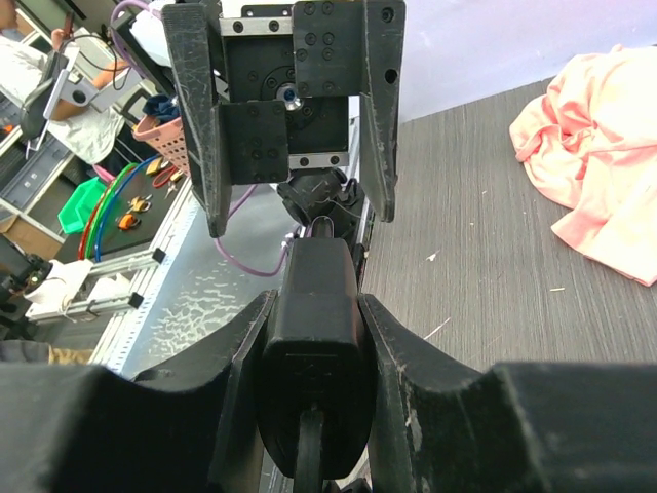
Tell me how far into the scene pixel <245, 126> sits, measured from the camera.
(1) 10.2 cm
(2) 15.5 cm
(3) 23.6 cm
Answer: (3)
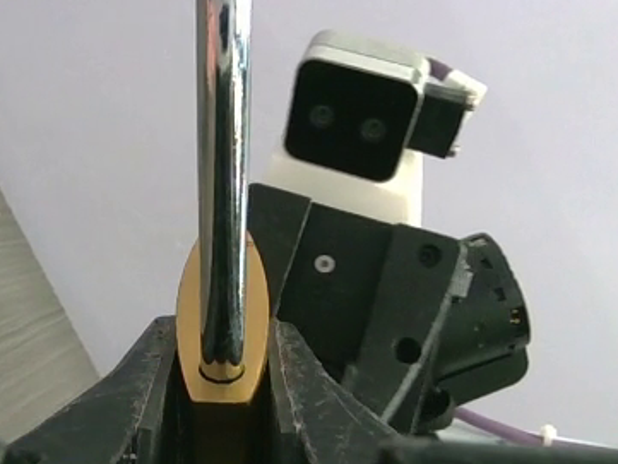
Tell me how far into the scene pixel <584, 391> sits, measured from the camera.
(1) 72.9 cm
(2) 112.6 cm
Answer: (1)
